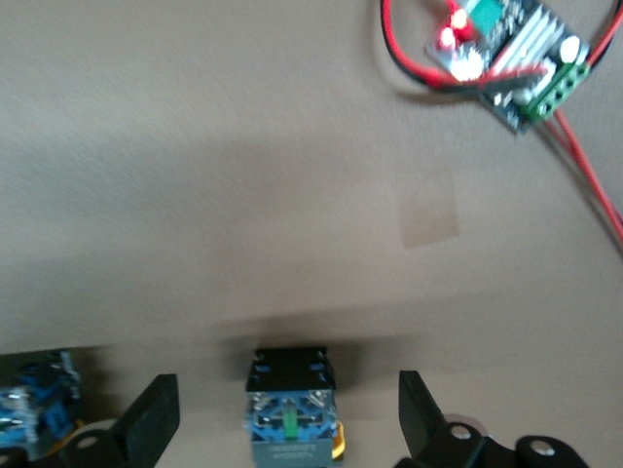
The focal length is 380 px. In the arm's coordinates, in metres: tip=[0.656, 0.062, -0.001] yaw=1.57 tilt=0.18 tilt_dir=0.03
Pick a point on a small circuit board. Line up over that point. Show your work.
Small circuit board: at (488, 36)
Where the gripper would land: (290, 381)
Error right in the picture ≈ 0.072 m
Error up in the picture ≈ 0.135 m
Picture right, in the arm's axes = (cos(yaw), sin(yaw)) = (cos(1.57), sin(1.57)) = (0.001, 1.000)
Picture up, in the arm's axes = (-sin(yaw), cos(yaw)) = (-1.000, 0.001)
Move = error right × picture right + error up × picture up = 0.072 × (0.001, 1.000) + 0.135 × (-1.000, 0.001) = (-0.135, 0.072) m
Target = tip + move = (0.656, 0.062) + (-0.135, 0.072) = (0.521, 0.134) m
Length of the move = √((-0.135)² + 0.072²) = 0.153 m
Lined up before the move (within 0.02 m)? 0.153 ≥ 0.02, so no
